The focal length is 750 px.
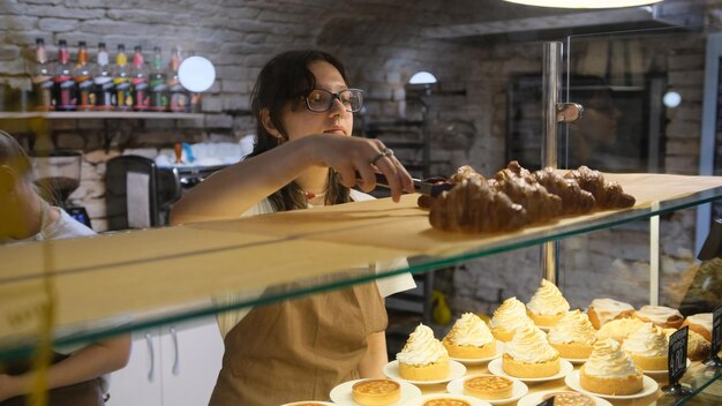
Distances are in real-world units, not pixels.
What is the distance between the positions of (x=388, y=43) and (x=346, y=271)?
20.5 feet

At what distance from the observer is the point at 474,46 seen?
255 inches

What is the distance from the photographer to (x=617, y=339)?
184 centimetres

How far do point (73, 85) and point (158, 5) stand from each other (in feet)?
2.59

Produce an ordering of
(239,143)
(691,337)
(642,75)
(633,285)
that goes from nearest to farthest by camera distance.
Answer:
(691,337)
(633,285)
(642,75)
(239,143)

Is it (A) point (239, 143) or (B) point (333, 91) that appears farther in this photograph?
(A) point (239, 143)

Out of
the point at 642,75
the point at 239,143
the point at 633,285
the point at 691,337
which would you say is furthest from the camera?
the point at 239,143

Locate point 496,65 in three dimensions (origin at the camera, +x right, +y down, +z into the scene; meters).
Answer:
(1.14, -1.16, 6.30)

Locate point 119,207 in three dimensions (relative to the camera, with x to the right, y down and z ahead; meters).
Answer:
(-1.68, 0.03, 5.20)

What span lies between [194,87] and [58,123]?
38.2 inches

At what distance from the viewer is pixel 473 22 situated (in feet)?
21.8

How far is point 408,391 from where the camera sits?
5.13 ft

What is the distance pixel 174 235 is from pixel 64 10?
14.0ft

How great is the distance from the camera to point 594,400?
1.54 m

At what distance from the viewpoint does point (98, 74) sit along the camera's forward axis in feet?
16.2

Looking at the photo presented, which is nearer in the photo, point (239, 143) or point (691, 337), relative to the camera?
point (691, 337)

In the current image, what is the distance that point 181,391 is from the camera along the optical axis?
3.37m

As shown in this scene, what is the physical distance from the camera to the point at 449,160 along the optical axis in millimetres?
6582

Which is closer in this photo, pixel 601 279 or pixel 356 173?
pixel 356 173

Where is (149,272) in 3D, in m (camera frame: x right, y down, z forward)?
(-0.21, 0.07, 0.73)

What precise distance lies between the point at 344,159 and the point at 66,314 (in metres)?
0.60

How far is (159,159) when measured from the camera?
17.0 ft

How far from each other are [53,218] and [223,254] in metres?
1.31
